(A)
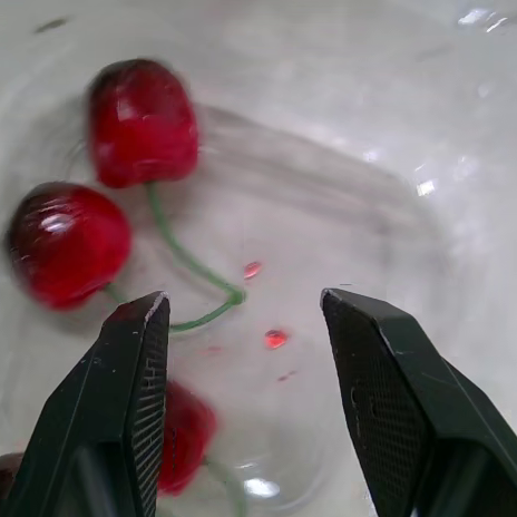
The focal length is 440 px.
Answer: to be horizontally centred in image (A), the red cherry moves right.
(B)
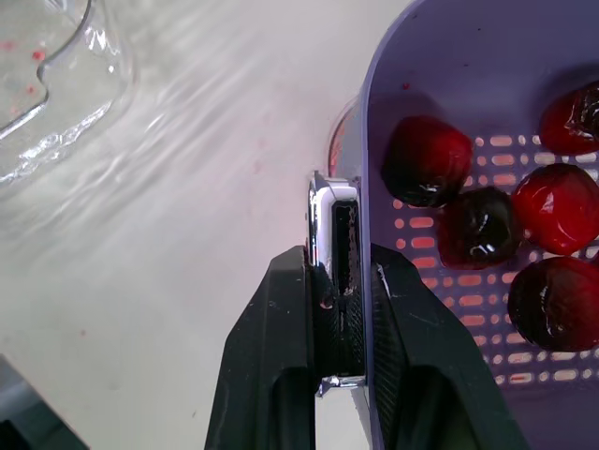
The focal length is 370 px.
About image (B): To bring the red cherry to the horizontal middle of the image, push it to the left.
